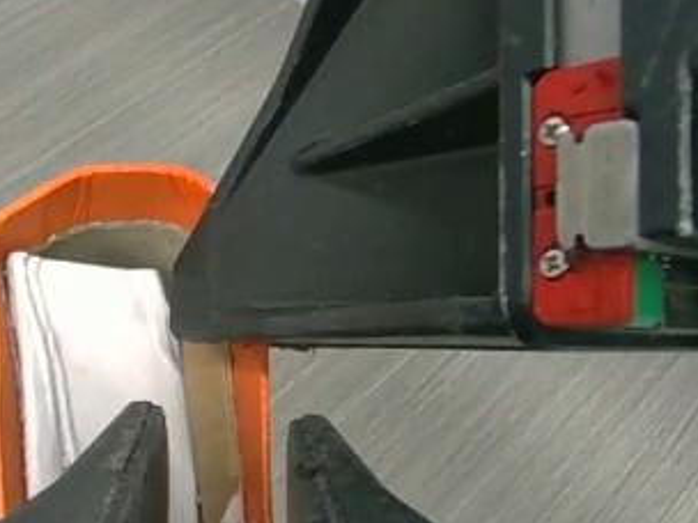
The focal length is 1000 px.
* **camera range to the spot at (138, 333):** 149 mm
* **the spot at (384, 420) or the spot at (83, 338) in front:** the spot at (83, 338)
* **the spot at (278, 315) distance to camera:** 129 mm
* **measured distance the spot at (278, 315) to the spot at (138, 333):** 30 mm
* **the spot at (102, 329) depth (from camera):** 147 mm
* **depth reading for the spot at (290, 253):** 131 mm
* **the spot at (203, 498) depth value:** 142 mm
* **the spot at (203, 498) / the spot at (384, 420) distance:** 336 mm
